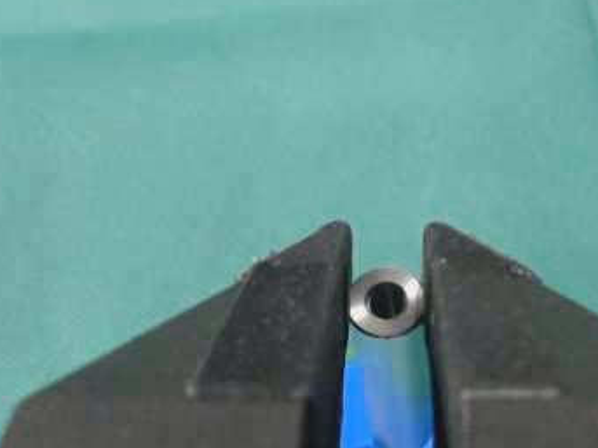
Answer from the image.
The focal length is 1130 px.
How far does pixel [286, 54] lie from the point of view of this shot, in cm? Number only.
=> 32
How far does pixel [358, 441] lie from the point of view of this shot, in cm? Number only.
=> 21
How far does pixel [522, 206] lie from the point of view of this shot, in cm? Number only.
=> 29
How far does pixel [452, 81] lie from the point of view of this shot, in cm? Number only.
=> 32
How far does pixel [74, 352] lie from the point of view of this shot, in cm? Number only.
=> 28
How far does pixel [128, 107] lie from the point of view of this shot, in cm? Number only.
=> 32
